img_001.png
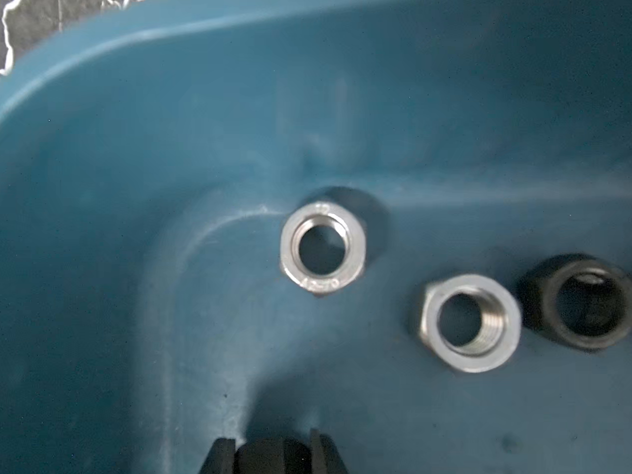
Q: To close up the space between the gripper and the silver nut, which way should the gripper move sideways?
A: Right
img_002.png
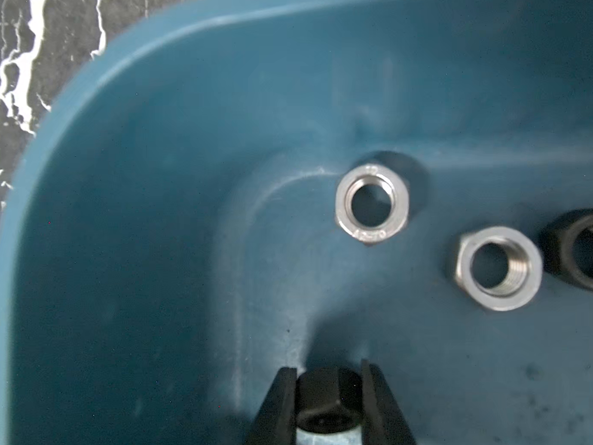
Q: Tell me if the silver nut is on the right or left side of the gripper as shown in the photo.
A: Right
